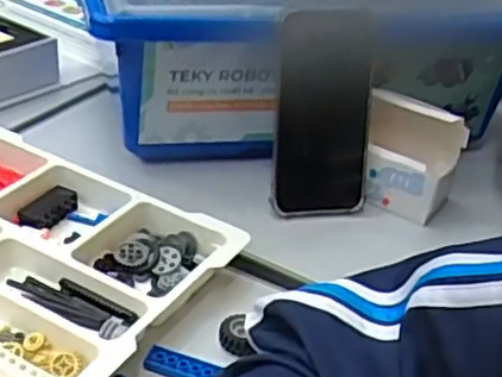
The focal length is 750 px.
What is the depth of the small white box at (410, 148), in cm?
63.2
